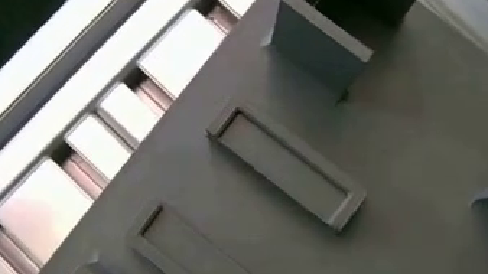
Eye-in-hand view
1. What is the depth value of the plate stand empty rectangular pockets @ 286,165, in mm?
197 mm
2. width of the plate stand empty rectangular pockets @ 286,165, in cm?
1.8 cm
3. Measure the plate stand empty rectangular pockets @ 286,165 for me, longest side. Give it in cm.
5.6 cm
